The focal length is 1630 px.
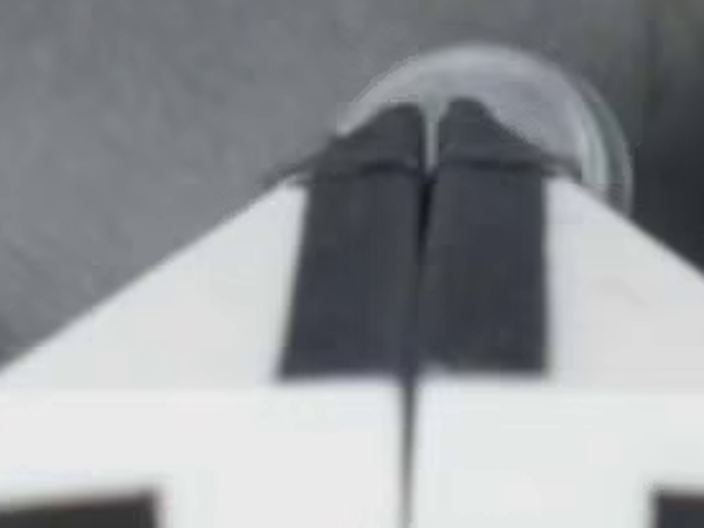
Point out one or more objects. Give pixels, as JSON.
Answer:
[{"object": "cup", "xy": [496, 72]}]

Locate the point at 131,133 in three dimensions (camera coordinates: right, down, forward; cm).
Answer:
(-3.9, -2.3, 28.6)

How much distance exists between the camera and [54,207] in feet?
0.94

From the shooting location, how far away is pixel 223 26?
28.4 centimetres

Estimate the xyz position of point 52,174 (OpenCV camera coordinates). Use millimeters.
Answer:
(-53, -16, 290)

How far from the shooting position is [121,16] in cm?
29.4

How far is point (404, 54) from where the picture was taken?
10.54 inches

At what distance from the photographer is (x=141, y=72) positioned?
0.29 meters

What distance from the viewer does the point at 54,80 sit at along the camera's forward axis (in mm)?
296

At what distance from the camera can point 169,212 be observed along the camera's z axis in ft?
0.91

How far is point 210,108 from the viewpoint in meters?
0.28
